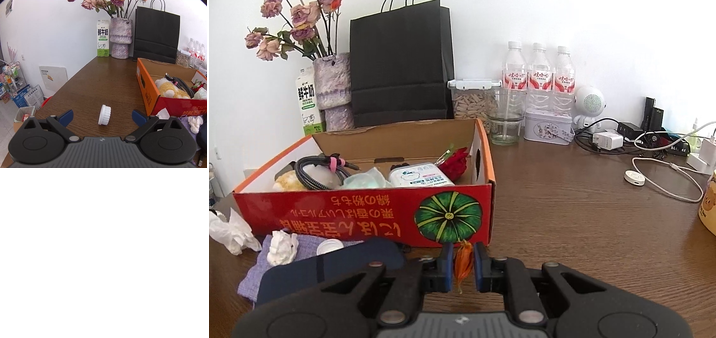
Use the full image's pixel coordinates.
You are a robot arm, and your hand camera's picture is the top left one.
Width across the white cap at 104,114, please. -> Approx. 0.7in
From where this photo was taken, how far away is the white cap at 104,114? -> Approx. 6.6in
